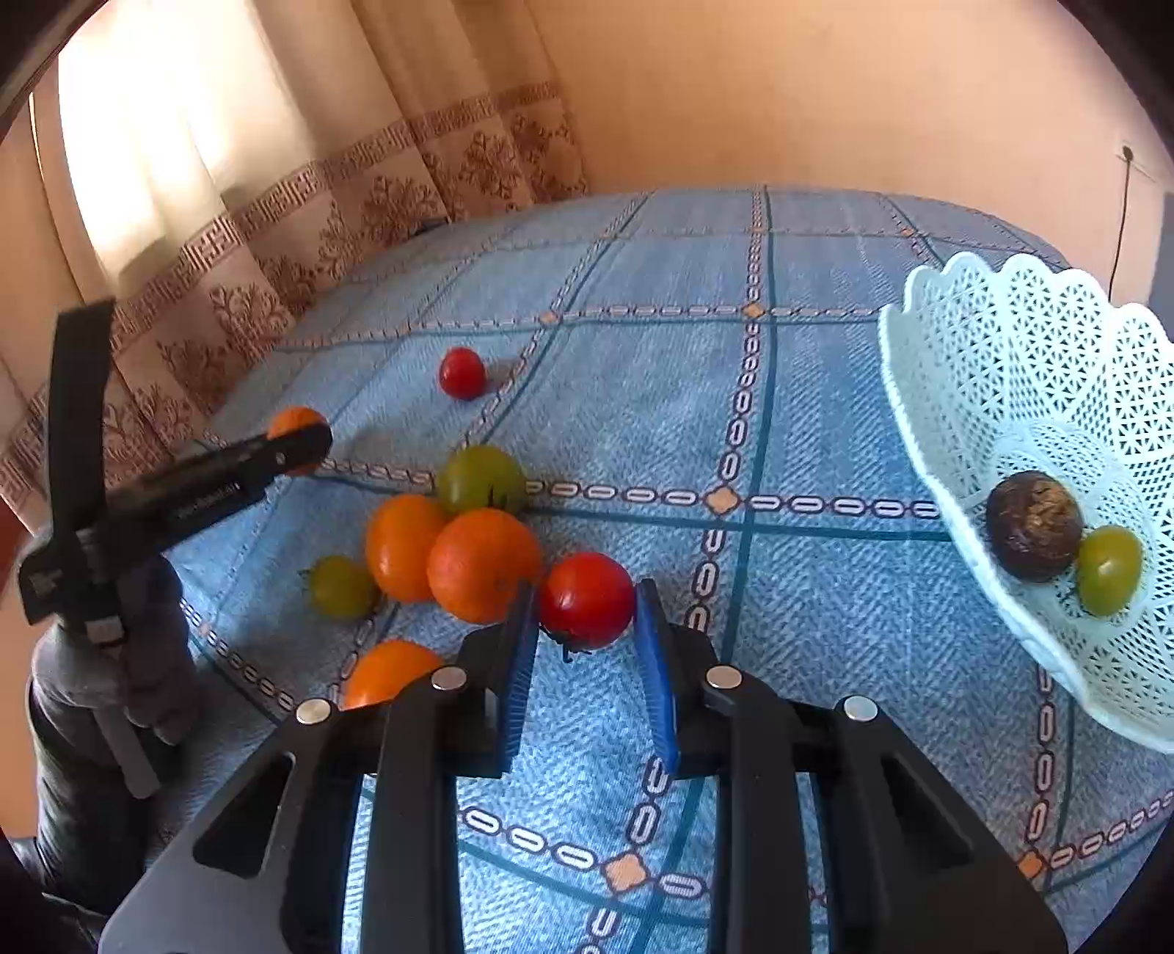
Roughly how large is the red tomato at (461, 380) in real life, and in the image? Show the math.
Actual size ~ 2.8 cm
Edges: (456, 398), (472, 350)
Size in pixels = sqrt((472 - 456)**2 + (398 - 350)**2) = 51 px
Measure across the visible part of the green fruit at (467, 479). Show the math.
Actual size ~ 3.5 cm
Edges: (436, 480), (524, 479)
Size in pixels = sqrt((524 - 436)**2 + (480 - 479)**2) = 88 px
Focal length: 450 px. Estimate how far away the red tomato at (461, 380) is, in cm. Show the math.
Depth = focal length * actual size / size in pixels = 450 * 2.8 / 51 = 24.7 cm
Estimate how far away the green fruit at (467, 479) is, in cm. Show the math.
Depth = focal length * actual size / size in pixels = 450 * 3.5 / 88 = 17.9 cm
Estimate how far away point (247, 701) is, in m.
0.154
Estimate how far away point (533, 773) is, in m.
0.117
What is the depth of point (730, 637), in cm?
12.9
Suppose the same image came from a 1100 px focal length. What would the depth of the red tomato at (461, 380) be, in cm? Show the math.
Depth = focal length * actual size / size in pixels = 1100 * 2.8 / 51 = 60.4 cm
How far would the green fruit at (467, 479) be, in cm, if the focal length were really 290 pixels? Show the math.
Depth = focal length * actual size / size in pixels = 290 * 3.5 / 88 = 11.5 cm
